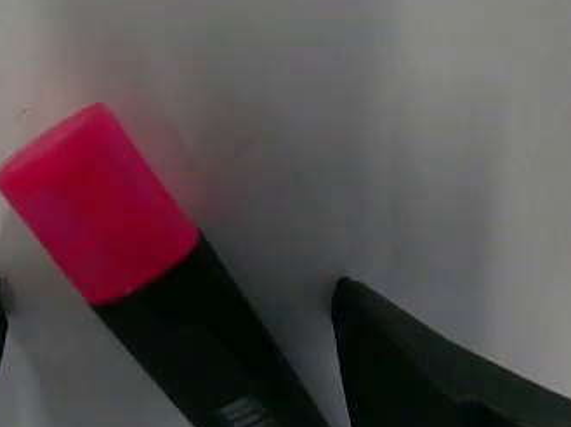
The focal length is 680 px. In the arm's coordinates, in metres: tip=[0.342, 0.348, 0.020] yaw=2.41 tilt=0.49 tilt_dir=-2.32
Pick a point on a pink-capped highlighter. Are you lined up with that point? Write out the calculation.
Pink-capped highlighter: pixel (170, 320)
Where the gripper would land: (167, 295)
Offset right in the picture ≈ 0.002 m
Offset up in the picture ≈ 0.002 m
Picture right, in the arm's axes = (cos(yaw), sin(yaw)) = (cos(2.41), sin(2.41)) = (-0.744, 0.668)
Picture up, in the arm's axes = (-sin(yaw), cos(yaw)) = (-0.668, -0.744)
Move = offset right × picture right + offset up × picture up = 0.002 × (-0.744, 0.668) + 0.002 × (-0.668, -0.744) = (-0.003, 0.000) m
New position = tip + move = (0.342, 0.348) + (-0.003, 0.000) = (0.339, 0.348) m
Distance to move = √((-0.003)² + 0.000²) = 0.003 m
Lined up (within 0.02 m)? 0.003 < 0.02, so yes
